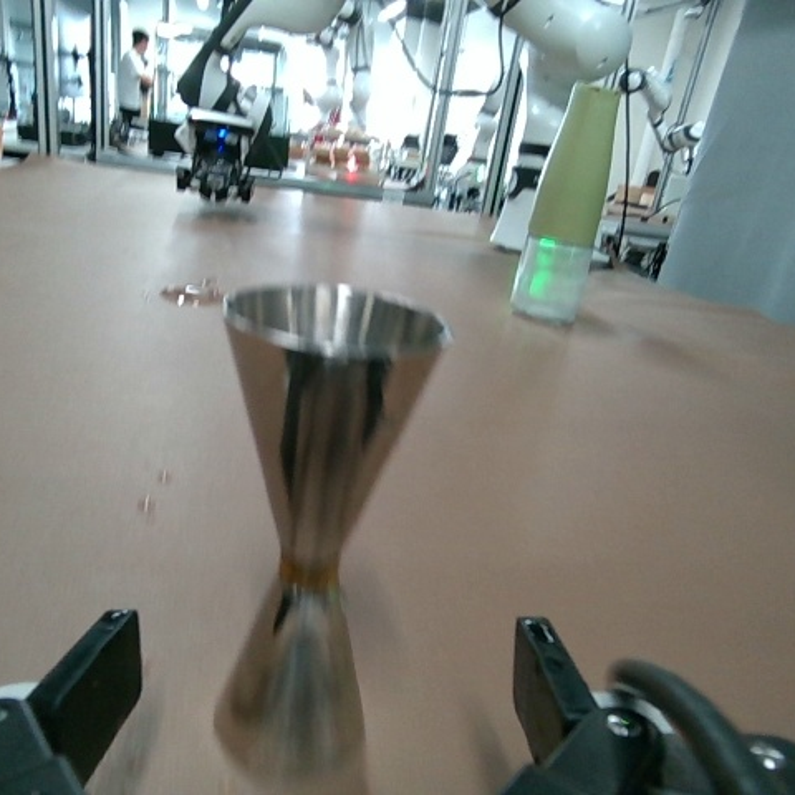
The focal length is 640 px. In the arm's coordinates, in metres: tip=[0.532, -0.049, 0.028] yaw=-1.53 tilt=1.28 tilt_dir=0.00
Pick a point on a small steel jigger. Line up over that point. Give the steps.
Small steel jigger: at (332, 416)
Going straight down, the gripper lands at: (317, 732)
Gap right in the image ≈ -0.005 m, after correcting for the viewing angle (in raw pixels, the point is right of the landing spot)
Gap up in the image ≈ 0.019 m
Image right, in the arm's axes = (cos(yaw), sin(yaw)) = (cos(-1.53), sin(-1.53)) = (0.041, -0.999)
Image up, in the arm's axes = (-sin(yaw), cos(yaw)) = (0.999, 0.041)
Move = gap right × image right + gap up × image up = -0.005 × (0.041, -0.999) + 0.019 × (0.999, 0.041) = (0.019, 0.006) m
Target = tip + move = (0.532, -0.049) + (0.019, 0.006) = (0.551, -0.043) m
Distance to move = √(0.019² + 0.006²) = 0.01992 m
Lined up before moving (within 0.02 m)? 0.01992 < 0.02, so yes
